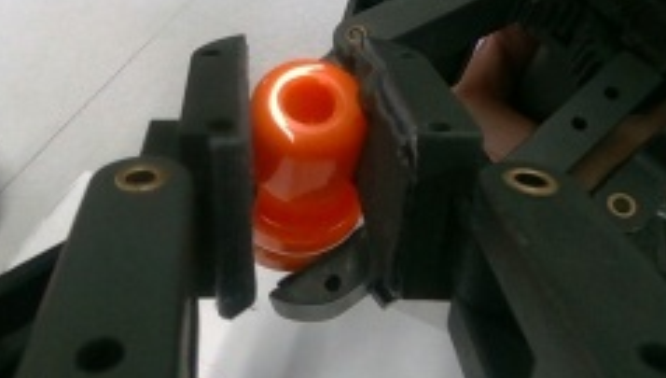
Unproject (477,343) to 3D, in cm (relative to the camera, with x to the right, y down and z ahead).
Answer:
(1.7, 1.9, 7.8)

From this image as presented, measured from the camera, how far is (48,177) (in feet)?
0.633

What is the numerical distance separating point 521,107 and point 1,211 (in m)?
0.163

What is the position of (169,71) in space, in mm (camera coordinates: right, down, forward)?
(-68, -48, 243)

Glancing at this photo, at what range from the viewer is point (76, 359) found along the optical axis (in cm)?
4.8

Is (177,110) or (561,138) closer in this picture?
(561,138)

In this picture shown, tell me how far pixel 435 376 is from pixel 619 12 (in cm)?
12.0

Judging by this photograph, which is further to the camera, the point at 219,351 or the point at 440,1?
the point at 219,351

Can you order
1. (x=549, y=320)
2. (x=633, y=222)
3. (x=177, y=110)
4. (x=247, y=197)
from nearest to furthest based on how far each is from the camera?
1. (x=549, y=320)
2. (x=247, y=197)
3. (x=633, y=222)
4. (x=177, y=110)

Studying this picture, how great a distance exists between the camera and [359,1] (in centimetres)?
14.9

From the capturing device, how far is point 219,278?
82mm

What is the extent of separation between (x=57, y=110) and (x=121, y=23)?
5.8 cm

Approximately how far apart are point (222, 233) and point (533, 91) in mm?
131

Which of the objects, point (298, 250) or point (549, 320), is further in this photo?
point (298, 250)

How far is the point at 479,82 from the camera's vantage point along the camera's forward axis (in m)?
0.187

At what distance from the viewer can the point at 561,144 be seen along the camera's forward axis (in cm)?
12.5

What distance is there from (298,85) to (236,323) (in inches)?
4.30

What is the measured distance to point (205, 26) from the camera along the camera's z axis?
0.878ft

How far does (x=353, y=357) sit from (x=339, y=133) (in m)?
0.116

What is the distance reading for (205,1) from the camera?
279 millimetres

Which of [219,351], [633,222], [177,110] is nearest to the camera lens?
[633,222]

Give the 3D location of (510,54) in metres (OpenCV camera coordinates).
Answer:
(0.052, -0.040, 0.186)

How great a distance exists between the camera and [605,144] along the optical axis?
13.2 cm
